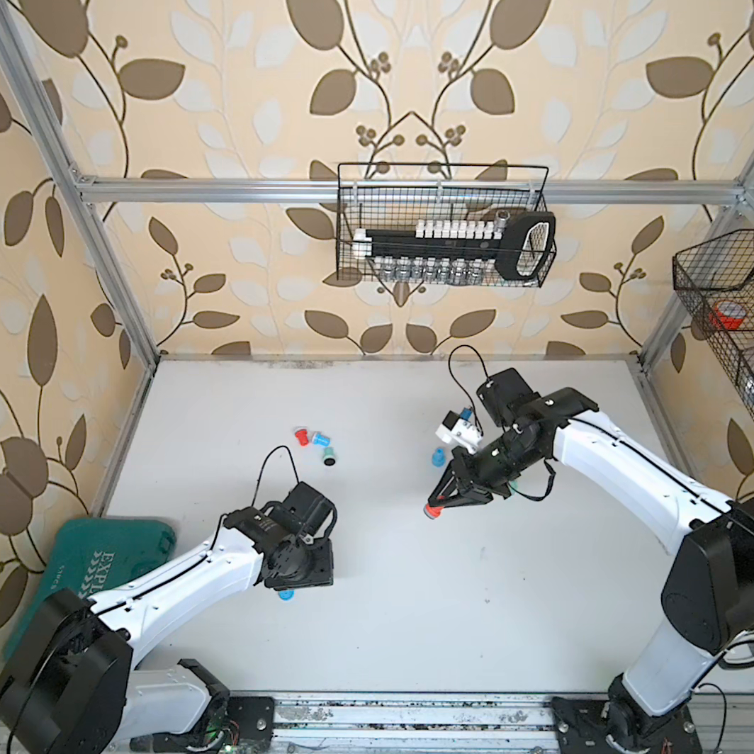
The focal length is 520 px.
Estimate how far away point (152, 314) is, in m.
1.173
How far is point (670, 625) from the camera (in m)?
0.520
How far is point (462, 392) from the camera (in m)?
0.817
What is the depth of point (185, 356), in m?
1.251
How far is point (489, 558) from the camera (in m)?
0.918
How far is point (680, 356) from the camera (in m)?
1.156
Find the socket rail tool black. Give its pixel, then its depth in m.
(522, 243), 0.845 m
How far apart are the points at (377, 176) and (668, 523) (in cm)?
73.2
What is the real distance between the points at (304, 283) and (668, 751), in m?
1.001
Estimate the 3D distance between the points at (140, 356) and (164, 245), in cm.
30.6
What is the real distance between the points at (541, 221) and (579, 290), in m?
0.351
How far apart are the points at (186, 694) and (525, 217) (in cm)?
80.9
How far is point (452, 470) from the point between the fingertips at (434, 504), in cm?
6.9
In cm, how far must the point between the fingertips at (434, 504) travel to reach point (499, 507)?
9.6
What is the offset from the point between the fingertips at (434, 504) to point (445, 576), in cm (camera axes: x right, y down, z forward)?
3.3, 14.6, 11.1
